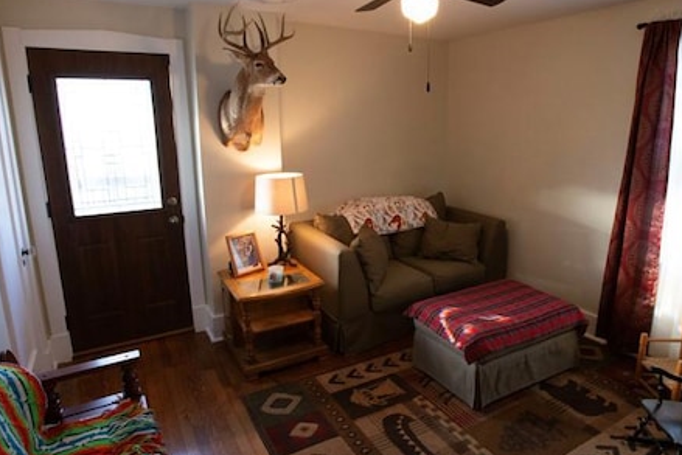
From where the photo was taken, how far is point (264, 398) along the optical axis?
2828 millimetres

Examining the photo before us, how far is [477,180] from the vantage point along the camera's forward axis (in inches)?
164

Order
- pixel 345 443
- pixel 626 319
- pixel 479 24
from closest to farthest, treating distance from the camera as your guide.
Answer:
pixel 345 443 < pixel 626 319 < pixel 479 24

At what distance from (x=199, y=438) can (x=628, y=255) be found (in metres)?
2.92

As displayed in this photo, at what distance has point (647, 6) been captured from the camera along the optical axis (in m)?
2.59

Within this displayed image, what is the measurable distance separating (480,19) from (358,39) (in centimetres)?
108

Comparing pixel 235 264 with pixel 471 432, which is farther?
pixel 235 264

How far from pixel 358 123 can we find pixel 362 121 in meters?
0.05

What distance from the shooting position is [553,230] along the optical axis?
11.4 ft

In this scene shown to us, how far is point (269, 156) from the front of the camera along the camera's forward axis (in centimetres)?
349

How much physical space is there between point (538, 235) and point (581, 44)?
5.02 ft

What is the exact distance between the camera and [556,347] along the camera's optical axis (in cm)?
276

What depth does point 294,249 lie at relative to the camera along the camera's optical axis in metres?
3.70

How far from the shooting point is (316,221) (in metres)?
3.70

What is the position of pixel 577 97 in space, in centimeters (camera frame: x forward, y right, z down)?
(311, 178, -98)

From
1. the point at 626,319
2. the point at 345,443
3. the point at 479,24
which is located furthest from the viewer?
the point at 479,24

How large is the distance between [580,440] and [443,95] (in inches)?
130

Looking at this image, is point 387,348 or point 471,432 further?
point 387,348

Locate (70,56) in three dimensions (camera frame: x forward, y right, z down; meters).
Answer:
(3.05, -1.74, -1.12)

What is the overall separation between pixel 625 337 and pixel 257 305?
265cm

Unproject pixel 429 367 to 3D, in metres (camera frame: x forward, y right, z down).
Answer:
(2.88, 0.59, 0.92)

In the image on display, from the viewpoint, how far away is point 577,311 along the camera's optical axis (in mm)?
2786

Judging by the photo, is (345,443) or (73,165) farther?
(73,165)
